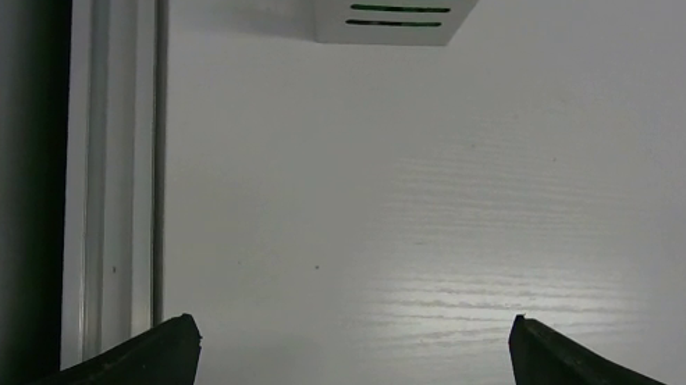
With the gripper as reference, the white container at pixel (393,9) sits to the right.
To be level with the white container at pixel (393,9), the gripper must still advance 183 millimetres.
